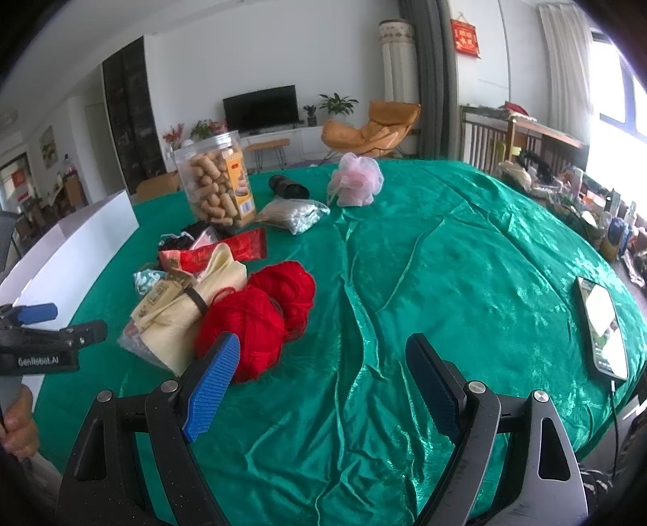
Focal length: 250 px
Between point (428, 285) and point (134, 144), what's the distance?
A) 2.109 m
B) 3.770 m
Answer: B
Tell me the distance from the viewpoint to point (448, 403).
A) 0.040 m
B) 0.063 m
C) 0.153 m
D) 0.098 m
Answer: B
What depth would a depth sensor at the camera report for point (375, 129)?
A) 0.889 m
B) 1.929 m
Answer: B
